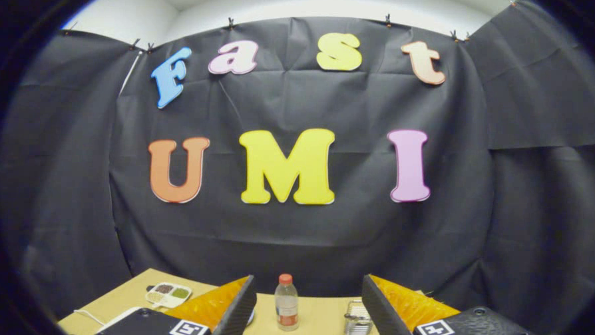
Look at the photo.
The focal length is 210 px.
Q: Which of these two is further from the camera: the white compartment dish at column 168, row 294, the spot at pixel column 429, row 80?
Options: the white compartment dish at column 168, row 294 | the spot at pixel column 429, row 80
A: the spot at pixel column 429, row 80
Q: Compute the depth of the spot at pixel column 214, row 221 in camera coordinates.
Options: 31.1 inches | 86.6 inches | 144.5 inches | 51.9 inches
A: 31.1 inches
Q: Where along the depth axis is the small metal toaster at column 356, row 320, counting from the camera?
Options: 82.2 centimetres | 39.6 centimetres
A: 39.6 centimetres
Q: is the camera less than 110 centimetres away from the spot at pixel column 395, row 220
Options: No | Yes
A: Yes
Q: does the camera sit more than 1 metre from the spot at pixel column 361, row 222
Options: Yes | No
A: No
